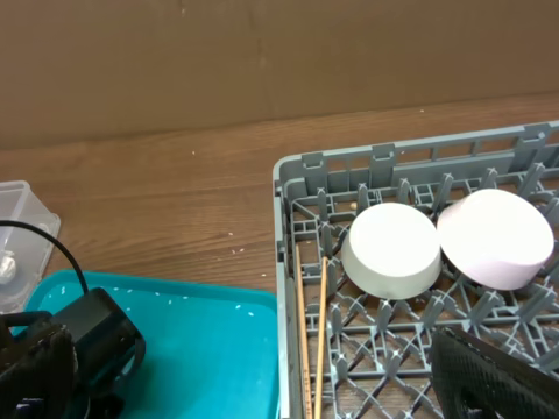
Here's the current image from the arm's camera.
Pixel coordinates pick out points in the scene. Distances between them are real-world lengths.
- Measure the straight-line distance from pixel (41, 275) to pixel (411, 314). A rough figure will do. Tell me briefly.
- approx 0.57 meters
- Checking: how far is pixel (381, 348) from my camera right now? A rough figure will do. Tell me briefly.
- The depth is 0.45 meters.
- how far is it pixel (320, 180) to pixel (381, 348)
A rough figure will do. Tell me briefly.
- It's about 0.24 meters.
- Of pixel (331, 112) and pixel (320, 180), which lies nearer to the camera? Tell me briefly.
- Should be pixel (320, 180).
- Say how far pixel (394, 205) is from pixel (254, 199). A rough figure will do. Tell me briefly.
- roughly 0.24 meters
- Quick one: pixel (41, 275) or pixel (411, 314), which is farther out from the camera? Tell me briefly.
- The more distant is pixel (41, 275).
